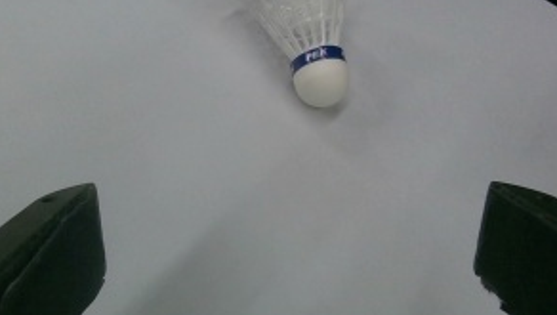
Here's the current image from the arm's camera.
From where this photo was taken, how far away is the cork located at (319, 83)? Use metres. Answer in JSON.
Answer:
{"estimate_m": 0.188}
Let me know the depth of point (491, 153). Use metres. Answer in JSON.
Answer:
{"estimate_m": 0.218}
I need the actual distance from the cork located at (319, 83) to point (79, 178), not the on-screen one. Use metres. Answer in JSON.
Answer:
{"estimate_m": 0.108}
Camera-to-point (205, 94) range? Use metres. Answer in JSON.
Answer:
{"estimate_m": 0.190}
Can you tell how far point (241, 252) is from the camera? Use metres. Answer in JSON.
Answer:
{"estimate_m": 0.152}
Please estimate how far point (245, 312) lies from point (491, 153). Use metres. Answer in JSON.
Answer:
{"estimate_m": 0.153}
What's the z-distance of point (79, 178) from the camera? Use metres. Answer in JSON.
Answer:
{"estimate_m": 0.151}
